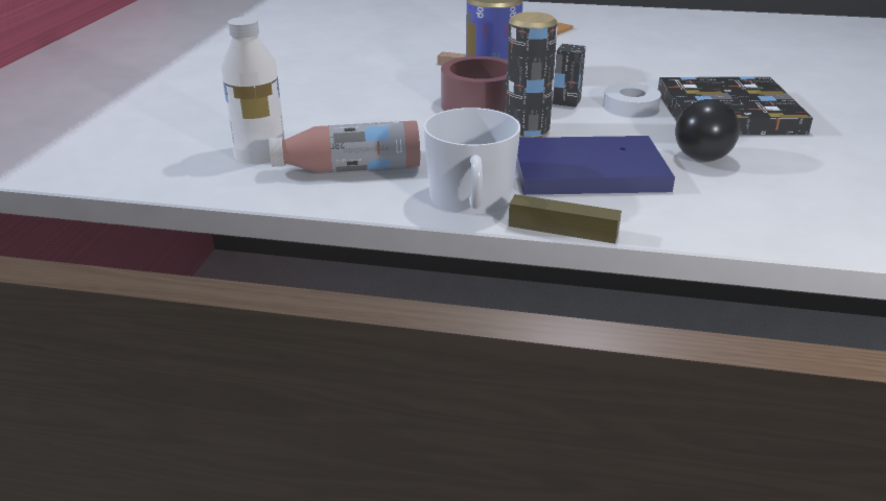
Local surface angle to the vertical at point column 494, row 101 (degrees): 0
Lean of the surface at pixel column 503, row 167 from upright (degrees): 4
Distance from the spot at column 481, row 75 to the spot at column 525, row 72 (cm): 16
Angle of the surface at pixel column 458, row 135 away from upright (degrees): 4
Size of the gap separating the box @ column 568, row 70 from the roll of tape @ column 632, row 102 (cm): 3
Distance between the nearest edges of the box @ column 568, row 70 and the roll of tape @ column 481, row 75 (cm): 4
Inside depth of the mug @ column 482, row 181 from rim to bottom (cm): 7
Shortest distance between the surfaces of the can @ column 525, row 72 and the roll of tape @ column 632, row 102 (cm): 10
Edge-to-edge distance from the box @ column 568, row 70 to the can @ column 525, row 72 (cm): 7
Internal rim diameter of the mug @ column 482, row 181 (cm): 9
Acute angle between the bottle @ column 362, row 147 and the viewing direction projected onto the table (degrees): 82
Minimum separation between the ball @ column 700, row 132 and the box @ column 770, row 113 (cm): 3
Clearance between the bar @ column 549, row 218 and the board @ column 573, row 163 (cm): 5
